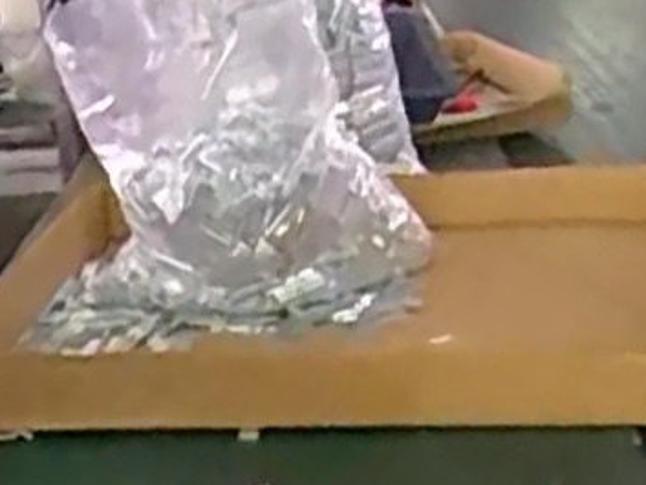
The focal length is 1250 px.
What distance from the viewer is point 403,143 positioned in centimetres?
68.2

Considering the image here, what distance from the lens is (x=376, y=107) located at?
2.276 ft

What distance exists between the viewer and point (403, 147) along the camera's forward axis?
2.236 ft

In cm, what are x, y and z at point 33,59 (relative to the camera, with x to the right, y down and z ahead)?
(-21.8, -13.8, 93.8)

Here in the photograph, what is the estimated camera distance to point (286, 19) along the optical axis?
1.960 feet

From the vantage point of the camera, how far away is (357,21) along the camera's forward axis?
0.65 metres

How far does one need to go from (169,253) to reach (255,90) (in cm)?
12.8

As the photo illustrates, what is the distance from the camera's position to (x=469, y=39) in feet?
3.26

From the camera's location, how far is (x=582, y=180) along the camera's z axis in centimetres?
63.3

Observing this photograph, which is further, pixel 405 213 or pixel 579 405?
pixel 405 213

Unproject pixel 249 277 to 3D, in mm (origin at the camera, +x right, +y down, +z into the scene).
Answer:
(-31, 15, 539)

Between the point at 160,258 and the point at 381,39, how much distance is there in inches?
7.40

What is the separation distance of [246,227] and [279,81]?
4.46 inches

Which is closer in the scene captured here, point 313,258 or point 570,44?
point 313,258

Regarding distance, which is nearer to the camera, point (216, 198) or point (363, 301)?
point (216, 198)

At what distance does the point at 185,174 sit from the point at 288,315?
8.6 centimetres

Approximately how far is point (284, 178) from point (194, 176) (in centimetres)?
3.7

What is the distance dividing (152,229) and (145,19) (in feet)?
0.47

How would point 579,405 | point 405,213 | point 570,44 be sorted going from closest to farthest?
1. point 579,405
2. point 405,213
3. point 570,44

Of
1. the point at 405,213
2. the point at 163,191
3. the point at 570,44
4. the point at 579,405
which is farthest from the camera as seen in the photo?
the point at 570,44

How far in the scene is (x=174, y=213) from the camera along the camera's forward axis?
1.717ft

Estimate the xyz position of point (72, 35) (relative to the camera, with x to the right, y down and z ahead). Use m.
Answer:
(-0.102, -0.084, 0.507)

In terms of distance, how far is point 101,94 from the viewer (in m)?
0.51
